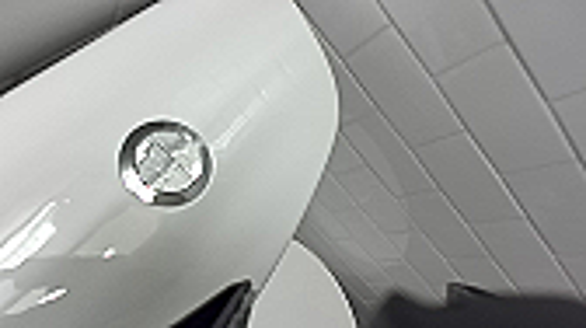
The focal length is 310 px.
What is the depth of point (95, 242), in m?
0.173
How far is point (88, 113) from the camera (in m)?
0.189
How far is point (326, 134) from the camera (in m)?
0.302
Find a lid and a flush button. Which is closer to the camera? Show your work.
Lid: at (301, 291), depth ≈ 70.0 cm
Flush button: at (165, 162), depth ≈ 20.5 cm
Compare the depths: 20.5 < 70.0
Closer: flush button
